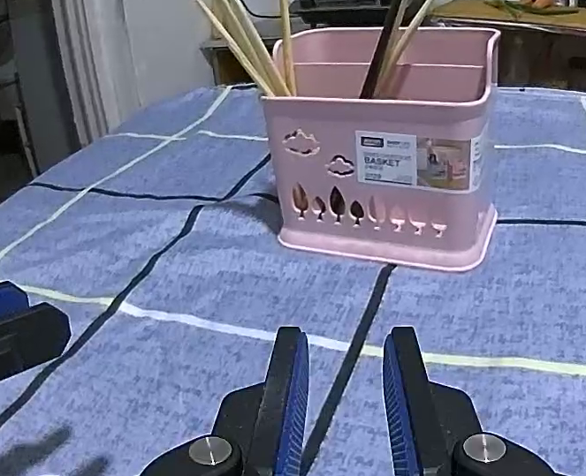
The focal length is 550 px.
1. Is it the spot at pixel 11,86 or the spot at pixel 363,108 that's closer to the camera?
the spot at pixel 363,108
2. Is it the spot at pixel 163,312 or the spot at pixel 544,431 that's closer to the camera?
the spot at pixel 544,431
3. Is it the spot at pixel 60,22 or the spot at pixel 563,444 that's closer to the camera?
the spot at pixel 563,444
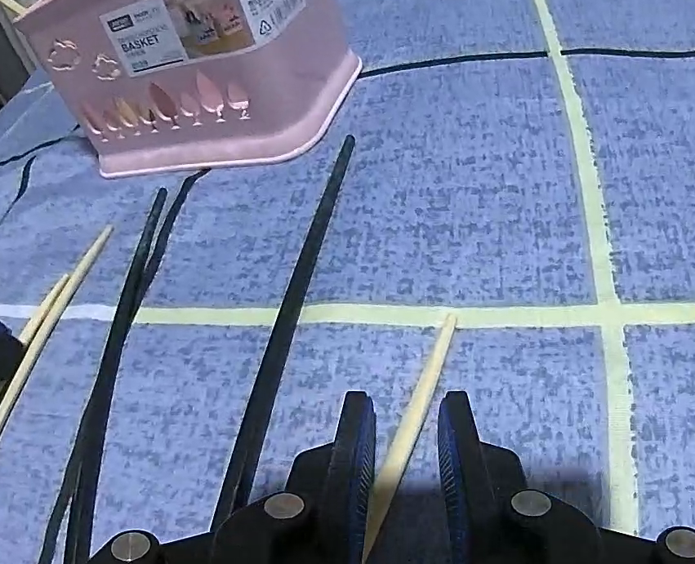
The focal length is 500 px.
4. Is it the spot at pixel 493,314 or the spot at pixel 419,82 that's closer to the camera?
the spot at pixel 493,314
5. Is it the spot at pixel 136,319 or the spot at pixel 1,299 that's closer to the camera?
the spot at pixel 136,319
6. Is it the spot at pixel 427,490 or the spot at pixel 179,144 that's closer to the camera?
the spot at pixel 427,490
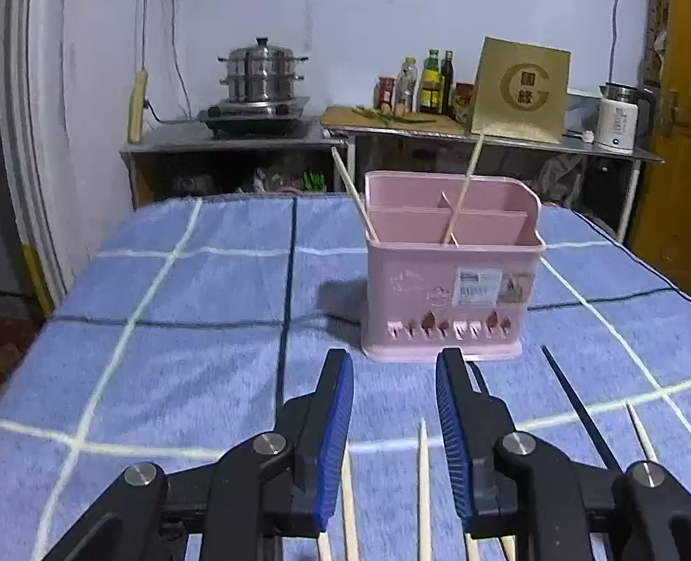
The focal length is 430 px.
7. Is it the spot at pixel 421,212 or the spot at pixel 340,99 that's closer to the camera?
the spot at pixel 421,212
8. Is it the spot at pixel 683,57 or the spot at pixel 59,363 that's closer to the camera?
the spot at pixel 59,363
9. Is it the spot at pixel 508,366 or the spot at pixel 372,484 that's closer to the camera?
the spot at pixel 372,484
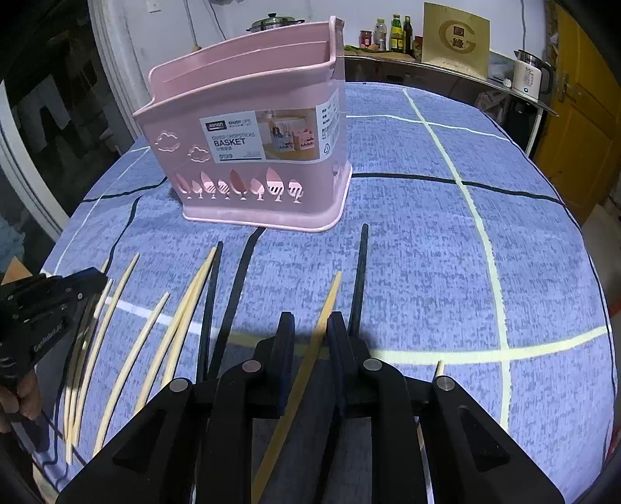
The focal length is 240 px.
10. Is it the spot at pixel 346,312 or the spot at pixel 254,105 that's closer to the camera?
the spot at pixel 254,105
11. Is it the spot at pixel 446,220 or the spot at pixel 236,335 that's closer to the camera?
the spot at pixel 236,335
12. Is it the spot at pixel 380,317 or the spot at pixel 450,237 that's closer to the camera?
the spot at pixel 380,317
